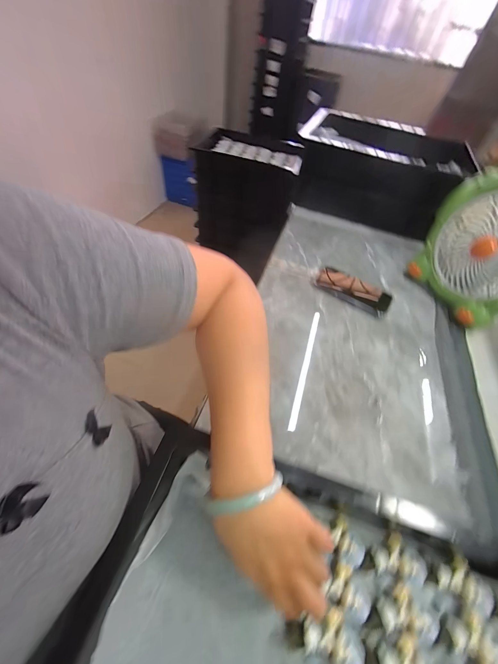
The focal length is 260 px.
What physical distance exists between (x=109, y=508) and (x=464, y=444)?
47.7 centimetres

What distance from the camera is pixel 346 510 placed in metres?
0.289

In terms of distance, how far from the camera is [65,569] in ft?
0.531

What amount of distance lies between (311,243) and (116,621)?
712mm

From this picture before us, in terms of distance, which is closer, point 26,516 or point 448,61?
point 26,516

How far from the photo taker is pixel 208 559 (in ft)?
0.881

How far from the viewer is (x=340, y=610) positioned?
24.2 cm

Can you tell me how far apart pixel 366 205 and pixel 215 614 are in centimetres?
84.5

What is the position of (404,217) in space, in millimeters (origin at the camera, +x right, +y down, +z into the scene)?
(408, -301, 669)

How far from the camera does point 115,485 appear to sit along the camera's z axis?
19.1cm

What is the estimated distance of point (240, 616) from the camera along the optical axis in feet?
0.804

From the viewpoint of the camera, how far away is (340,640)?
0.226 meters

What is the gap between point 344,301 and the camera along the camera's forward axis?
0.530 m

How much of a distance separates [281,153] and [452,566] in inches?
53.85

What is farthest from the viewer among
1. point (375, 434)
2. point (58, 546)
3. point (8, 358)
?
point (375, 434)

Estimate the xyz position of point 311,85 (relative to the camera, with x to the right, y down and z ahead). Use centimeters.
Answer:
(43.4, -169.8, 176.4)

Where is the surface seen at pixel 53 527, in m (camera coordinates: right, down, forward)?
(-0.118, 0.118, 0.154)

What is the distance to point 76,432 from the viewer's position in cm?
16.9

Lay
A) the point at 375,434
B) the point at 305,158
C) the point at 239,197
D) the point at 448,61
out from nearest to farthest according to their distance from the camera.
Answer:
1. the point at 375,434
2. the point at 305,158
3. the point at 239,197
4. the point at 448,61

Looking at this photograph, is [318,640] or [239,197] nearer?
[318,640]

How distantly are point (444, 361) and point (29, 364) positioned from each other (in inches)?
23.43

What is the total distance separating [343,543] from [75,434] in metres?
0.285

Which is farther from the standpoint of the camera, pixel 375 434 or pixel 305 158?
pixel 305 158
